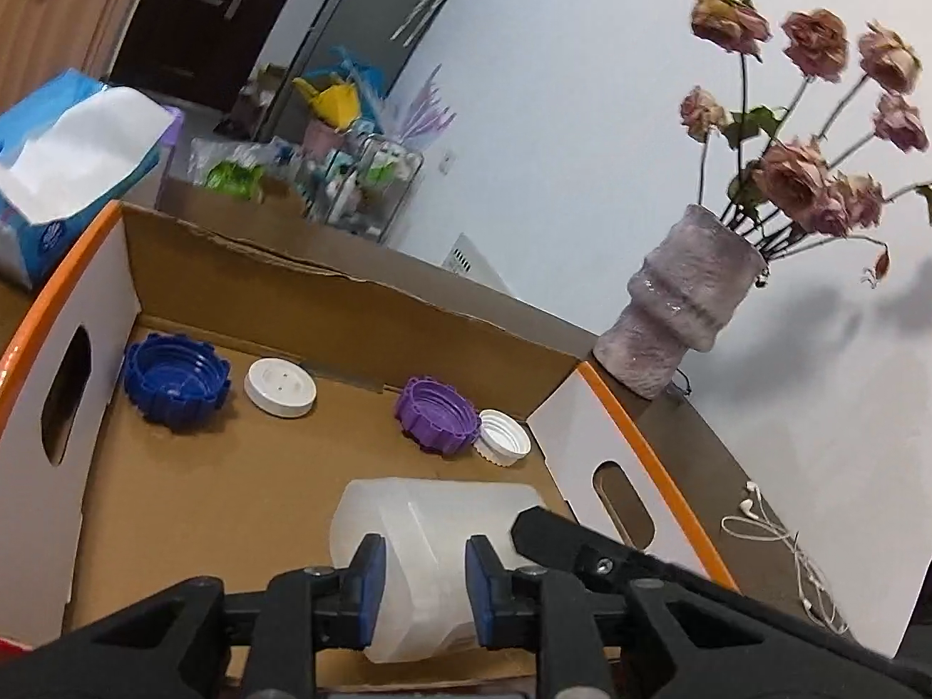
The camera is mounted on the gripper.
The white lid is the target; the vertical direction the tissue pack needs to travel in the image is down.
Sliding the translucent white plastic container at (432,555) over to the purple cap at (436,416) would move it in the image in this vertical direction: up.
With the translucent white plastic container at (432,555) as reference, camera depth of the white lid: farther.
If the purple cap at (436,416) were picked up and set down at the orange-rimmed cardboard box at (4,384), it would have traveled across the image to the left.
